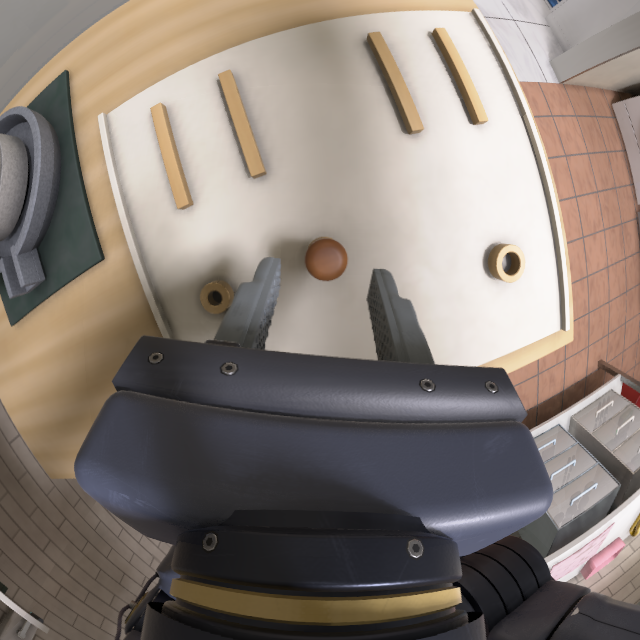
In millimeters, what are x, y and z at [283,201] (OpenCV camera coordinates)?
(-31, -99, 238)

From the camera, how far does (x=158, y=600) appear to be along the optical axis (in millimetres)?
228

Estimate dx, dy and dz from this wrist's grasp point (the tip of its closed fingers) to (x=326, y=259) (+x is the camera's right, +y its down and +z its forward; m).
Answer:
(0.001, -0.013, 0.009)

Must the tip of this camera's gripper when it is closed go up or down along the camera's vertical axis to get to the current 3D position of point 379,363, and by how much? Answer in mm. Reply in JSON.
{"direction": "down", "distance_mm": 34}

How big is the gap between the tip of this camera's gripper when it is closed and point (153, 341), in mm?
104

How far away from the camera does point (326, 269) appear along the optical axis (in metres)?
0.173

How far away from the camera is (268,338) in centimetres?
27.1

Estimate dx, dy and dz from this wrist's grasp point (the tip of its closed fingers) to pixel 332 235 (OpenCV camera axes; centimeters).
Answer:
(0.8, -4.9, 8.4)

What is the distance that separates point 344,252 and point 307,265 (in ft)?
0.075

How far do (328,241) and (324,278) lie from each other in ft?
0.072

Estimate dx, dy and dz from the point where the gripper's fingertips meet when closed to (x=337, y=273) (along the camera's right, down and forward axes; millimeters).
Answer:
(7, -5, 12)

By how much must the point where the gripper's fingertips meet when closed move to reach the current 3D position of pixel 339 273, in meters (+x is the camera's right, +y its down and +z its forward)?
(0.009, -0.005, 0.013)

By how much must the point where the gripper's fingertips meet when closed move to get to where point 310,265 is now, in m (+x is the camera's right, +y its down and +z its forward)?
(-0.008, -0.009, 0.011)

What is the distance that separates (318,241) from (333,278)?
2.4 cm

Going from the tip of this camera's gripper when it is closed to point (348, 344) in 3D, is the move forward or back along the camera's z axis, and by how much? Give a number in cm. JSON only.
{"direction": "forward", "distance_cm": 11.1}

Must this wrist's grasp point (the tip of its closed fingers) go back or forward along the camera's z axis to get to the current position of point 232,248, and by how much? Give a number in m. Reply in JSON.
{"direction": "forward", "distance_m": 0.086}

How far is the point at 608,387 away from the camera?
1033 mm

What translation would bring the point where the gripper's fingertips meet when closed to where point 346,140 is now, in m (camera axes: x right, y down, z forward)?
(0.020, -0.130, 0.061)

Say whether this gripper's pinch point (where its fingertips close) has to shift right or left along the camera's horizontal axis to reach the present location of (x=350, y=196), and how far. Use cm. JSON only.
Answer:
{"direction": "right", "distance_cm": 2.3}

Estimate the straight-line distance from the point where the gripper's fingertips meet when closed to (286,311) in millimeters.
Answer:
108
